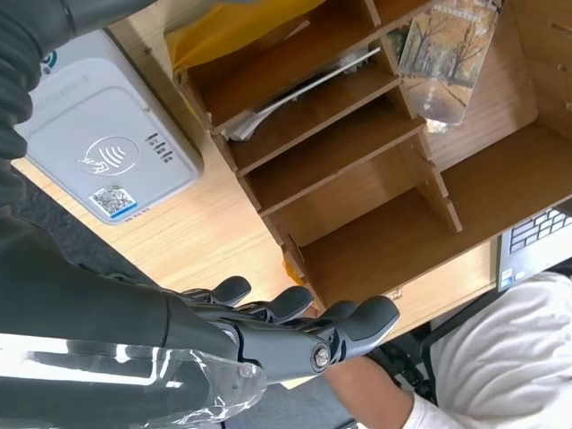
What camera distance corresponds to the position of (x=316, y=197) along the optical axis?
25.8 cm

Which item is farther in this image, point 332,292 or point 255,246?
point 255,246

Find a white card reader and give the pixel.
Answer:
(110, 147)

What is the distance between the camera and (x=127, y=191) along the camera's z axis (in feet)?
0.861

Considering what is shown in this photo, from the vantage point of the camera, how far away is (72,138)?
0.229 m

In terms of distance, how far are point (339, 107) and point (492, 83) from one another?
0.390 ft

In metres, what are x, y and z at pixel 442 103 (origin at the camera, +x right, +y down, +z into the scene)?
(0.099, -0.071, 0.245)

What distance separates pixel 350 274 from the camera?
0.248m

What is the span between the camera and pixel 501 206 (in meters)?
0.234

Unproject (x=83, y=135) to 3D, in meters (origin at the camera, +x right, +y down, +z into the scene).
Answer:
(-0.122, -0.048, 0.230)

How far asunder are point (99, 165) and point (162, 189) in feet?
0.143

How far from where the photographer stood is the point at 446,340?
79.2 centimetres

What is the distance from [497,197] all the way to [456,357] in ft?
2.109

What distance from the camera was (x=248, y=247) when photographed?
37.9 cm

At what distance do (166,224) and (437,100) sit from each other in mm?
231

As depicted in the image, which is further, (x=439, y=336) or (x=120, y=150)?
(x=439, y=336)

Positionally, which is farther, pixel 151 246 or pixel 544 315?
pixel 544 315

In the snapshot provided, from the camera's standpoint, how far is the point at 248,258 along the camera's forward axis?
0.388m
